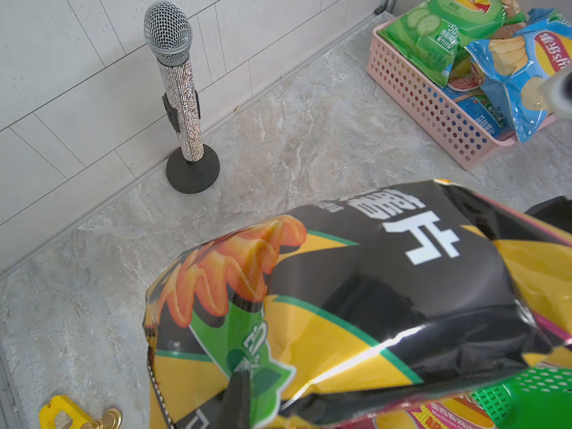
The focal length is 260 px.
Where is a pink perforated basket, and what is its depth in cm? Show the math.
Position in the image: (449, 124)
Edge pixels: (372, 40), (491, 153)
Size in pixels = √((491 − 372)² + (153 − 40)²) = 164 px
Actual size ≈ 31.5 cm
Distance = focal length × actual size ÷ size in pixels = 260 × 31.5 ÷ 164 = 49.9 cm
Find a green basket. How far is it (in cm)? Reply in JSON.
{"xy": [557, 411], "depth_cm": 32.5}
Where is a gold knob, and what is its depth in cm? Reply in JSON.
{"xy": [108, 424], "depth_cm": 38.0}
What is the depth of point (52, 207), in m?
0.520
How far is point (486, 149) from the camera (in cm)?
45.6
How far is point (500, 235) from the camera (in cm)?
8.3
